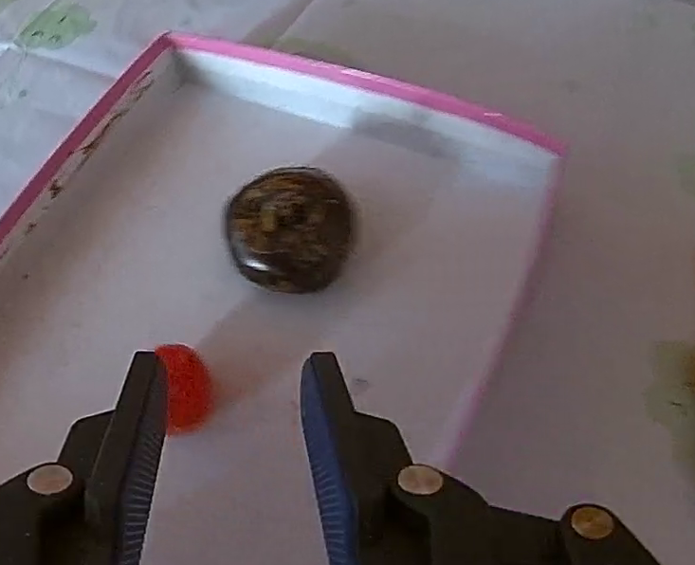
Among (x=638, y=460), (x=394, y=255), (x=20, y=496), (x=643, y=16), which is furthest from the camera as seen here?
(x=643, y=16)

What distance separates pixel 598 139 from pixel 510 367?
0.111 metres

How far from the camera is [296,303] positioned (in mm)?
210

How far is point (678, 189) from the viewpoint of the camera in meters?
0.220

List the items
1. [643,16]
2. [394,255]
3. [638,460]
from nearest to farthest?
1. [638,460]
2. [394,255]
3. [643,16]

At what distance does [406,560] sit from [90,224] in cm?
20.8

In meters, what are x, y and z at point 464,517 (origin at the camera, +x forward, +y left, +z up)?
(0.081, -0.018, -0.035)

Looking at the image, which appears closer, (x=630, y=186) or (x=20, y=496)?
(x=20, y=496)

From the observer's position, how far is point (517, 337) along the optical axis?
0.202 m

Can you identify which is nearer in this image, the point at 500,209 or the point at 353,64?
the point at 500,209

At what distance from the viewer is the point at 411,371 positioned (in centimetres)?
19.5

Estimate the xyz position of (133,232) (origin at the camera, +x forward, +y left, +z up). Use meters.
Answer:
(0.230, 0.089, 0.020)

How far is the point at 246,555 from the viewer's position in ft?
0.562

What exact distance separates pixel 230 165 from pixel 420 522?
19.2 cm

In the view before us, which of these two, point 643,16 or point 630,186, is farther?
point 643,16

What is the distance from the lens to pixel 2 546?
5.9cm

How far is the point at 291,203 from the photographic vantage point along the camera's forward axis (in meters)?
0.195

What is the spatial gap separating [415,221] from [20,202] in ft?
0.524

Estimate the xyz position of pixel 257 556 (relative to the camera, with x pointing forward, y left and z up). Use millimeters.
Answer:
(171, 25, -89)

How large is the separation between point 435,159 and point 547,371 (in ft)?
0.313

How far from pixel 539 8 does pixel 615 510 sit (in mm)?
240

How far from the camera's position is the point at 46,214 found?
22.4 cm

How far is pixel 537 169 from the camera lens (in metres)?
0.208
